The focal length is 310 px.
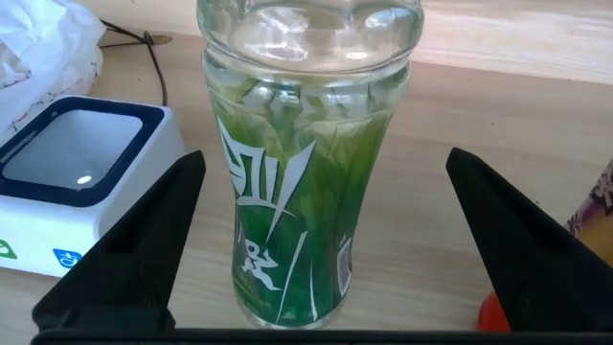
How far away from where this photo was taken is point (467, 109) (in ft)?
1.300

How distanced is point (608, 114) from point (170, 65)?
23.35 inches

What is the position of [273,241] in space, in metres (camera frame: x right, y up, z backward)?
(-0.011, -0.026, -0.123)

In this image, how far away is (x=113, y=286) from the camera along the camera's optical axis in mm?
68

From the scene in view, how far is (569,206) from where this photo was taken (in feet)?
0.929

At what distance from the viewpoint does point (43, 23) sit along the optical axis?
15.32 inches

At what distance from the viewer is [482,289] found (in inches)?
8.62

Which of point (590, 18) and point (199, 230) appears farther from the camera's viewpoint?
point (590, 18)

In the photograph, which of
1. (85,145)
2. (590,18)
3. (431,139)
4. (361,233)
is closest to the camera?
(85,145)

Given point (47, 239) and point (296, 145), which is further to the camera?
point (47, 239)

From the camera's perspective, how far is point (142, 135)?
0.695 ft

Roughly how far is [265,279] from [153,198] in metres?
0.071

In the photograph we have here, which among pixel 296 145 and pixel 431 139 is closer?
pixel 296 145

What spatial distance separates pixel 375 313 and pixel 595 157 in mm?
323

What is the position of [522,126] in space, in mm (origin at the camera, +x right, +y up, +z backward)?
(267, 58, -377)

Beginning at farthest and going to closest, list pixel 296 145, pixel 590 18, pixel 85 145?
pixel 590 18, pixel 85 145, pixel 296 145

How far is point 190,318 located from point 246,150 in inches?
5.83

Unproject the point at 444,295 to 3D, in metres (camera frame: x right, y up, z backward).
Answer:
(0.098, -0.084, -0.214)

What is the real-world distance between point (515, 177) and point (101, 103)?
373 mm

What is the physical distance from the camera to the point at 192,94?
1.281 ft

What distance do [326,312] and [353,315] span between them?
0.040m

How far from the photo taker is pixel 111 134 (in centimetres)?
21.4

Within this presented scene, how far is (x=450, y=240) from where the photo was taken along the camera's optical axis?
24.8 cm
